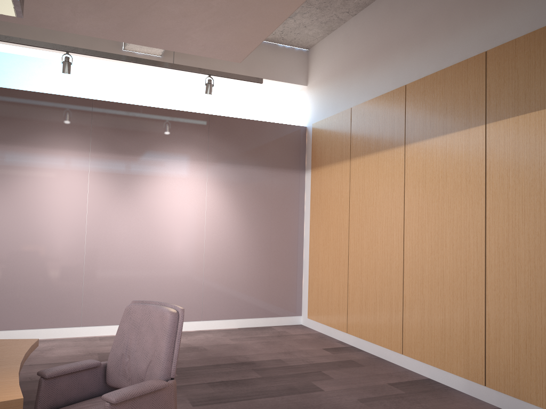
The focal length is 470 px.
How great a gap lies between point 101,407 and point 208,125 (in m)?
4.80

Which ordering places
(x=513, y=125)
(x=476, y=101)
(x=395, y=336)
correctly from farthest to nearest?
1. (x=395, y=336)
2. (x=476, y=101)
3. (x=513, y=125)

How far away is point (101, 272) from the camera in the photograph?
19.9 feet

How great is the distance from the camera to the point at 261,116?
7410mm

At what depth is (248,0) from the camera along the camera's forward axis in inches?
138

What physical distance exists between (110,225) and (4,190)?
4.21ft

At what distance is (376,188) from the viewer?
5.58m

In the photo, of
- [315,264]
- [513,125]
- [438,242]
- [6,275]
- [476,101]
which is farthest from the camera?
[315,264]

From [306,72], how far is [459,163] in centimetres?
365

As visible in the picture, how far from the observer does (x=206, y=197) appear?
6.66 metres

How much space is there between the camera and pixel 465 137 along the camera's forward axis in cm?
436

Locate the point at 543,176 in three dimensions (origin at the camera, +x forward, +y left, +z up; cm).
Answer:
(361, -207, 21)

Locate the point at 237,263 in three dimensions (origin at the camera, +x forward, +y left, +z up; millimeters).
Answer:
(6807, 510, -848)

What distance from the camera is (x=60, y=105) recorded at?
5964mm

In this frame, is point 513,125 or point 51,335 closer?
point 513,125

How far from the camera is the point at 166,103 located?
6.83m

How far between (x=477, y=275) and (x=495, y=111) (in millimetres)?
1435

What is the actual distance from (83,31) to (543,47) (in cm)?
379

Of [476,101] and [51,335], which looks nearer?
[476,101]

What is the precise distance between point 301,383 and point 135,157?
3.65m

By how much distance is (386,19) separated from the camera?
558cm

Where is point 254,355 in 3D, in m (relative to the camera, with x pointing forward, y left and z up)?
(5.30, 0.21, -1.69)

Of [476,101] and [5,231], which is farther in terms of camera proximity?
[5,231]
